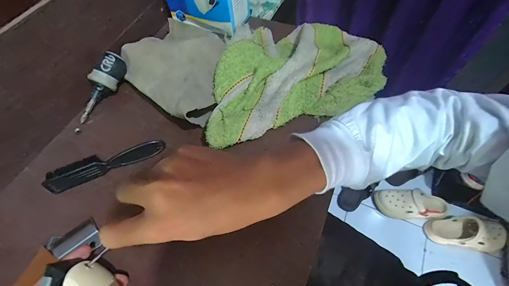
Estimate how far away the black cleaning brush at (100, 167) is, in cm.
31.2
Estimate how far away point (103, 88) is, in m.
0.346
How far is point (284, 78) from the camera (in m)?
0.336
